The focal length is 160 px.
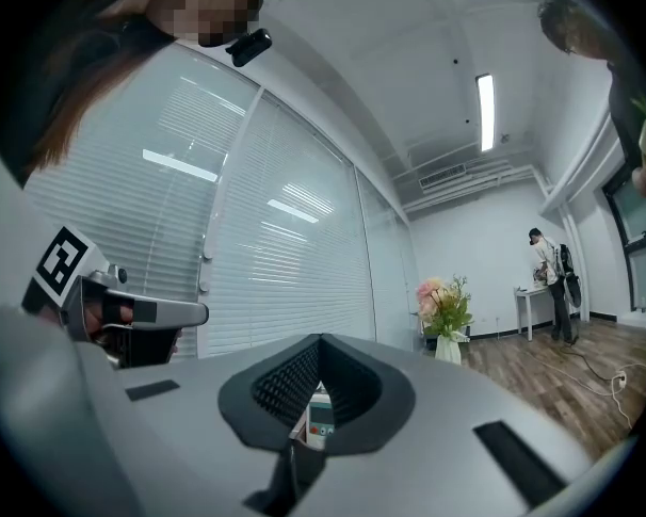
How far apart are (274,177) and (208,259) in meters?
0.521

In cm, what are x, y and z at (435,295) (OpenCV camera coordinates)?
(26.2, 8.7, 32.8)

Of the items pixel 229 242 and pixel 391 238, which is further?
pixel 391 238

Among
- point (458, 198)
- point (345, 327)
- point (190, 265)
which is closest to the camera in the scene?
point (190, 265)

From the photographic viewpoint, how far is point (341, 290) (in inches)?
37.32

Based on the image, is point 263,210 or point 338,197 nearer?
point 263,210

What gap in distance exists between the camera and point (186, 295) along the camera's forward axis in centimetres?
38.5

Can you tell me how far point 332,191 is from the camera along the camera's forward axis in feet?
3.627

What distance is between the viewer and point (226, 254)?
50.3cm

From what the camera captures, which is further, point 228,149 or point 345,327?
point 345,327

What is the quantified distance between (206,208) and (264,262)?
0.295 metres

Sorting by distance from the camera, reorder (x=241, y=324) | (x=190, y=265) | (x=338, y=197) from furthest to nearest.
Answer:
1. (x=338, y=197)
2. (x=241, y=324)
3. (x=190, y=265)

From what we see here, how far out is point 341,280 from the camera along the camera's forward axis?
38.11 inches

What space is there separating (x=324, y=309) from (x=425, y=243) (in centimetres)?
317.2

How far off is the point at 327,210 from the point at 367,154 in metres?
1.753

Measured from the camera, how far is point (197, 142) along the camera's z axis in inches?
17.80

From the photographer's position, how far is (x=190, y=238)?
420 millimetres

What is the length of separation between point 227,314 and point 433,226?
3762 mm

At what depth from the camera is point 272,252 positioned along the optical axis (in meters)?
0.648

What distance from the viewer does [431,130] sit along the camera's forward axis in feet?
6.298

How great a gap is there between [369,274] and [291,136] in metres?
1.151

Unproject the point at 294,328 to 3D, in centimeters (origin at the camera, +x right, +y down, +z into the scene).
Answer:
(-12.1, 30.4, 65.6)

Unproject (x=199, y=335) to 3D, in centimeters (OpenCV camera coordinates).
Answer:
(-35.0, 22.1, 36.7)
